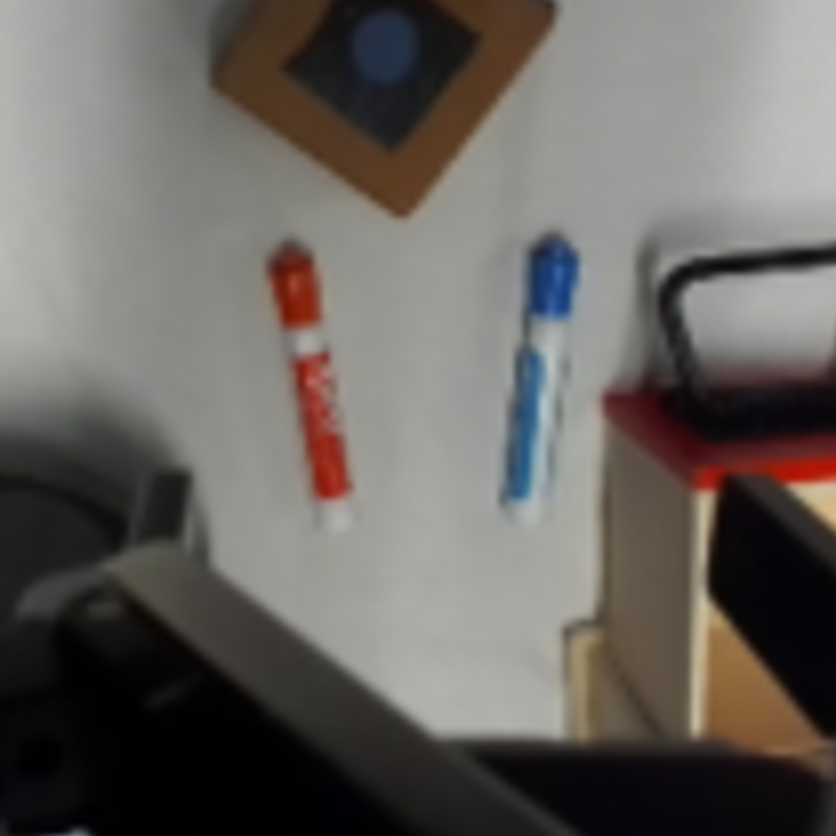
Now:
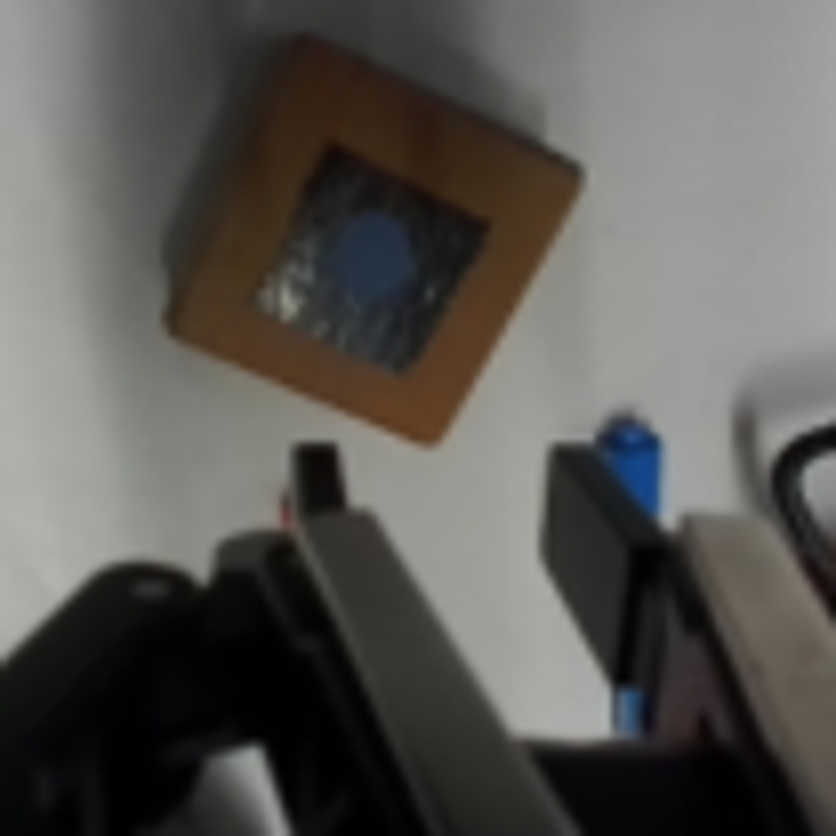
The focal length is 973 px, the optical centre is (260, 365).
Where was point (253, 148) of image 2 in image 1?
out of view
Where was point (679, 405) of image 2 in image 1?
[597, 234]
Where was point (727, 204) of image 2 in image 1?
[664, 70]
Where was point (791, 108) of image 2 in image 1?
out of view
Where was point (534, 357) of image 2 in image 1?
[492, 172]
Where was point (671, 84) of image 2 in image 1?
out of view
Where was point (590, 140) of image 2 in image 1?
out of view
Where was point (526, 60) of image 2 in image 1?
out of view
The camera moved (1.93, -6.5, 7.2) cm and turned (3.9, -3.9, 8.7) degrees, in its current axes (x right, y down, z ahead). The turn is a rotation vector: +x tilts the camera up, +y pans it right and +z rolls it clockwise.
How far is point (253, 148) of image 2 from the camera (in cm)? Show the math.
Match in image 1: out of view, so can't triangulate
Depth by eye ≈ 26.3 cm
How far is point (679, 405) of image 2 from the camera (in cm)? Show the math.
Match in image 1: (597, 234)
Lens distortion: small
Without the rotation = (597, 234) rotated by (-3.9, 3.9, -8.7) degrees = (650, 243)
Disparity in y = 243 − 405 = -162 px
Pixels from centre = 243 − 365 = -122 px
Depth = (focal length × move down − pixels from centre × move ahead) / disparity = (973 × (-6.5) − (-122) × 7.2) / (-162) = (-6324.5 − (-878.4)) / (-162) = -5446.1 / (-162) = 33.6 cm
